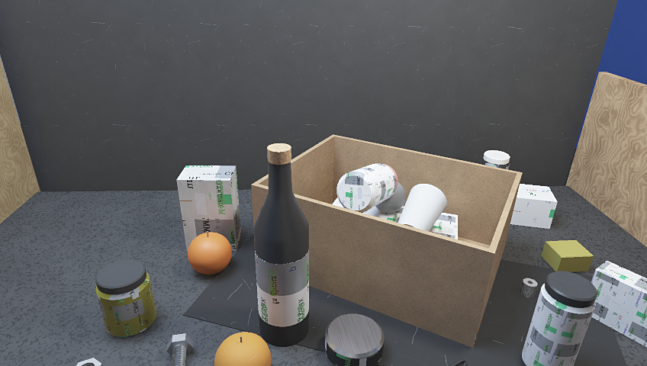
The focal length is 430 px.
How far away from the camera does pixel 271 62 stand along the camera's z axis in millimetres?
1015

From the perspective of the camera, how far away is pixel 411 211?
73.5 centimetres

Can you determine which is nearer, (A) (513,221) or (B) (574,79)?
(A) (513,221)

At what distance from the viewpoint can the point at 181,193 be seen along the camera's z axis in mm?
803

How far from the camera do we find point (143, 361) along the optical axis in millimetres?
616

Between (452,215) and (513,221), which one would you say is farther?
(513,221)

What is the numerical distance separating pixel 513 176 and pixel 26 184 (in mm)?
1083

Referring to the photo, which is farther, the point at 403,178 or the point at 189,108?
the point at 189,108

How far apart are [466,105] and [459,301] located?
612 mm

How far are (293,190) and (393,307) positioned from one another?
0.303m

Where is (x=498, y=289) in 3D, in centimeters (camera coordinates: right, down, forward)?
(31.0, 18.8, 76.9)

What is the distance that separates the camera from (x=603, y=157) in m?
1.023

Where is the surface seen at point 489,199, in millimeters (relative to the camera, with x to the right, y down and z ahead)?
(325, 32, 851)

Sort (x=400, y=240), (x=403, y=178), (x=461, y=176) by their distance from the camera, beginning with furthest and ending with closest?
(x=403, y=178) → (x=461, y=176) → (x=400, y=240)

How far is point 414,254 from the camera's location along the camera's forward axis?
2.081 feet

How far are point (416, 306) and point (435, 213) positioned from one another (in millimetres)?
165

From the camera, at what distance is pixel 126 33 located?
96.9cm

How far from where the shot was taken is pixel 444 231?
2.637 ft

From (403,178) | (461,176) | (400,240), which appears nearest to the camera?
(400,240)

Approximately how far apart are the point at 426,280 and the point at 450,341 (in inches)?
4.11

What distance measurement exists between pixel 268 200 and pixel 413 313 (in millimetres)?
300

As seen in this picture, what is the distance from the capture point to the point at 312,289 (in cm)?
76.0

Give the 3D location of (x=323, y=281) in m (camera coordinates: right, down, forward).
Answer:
(-0.001, 0.170, 0.748)
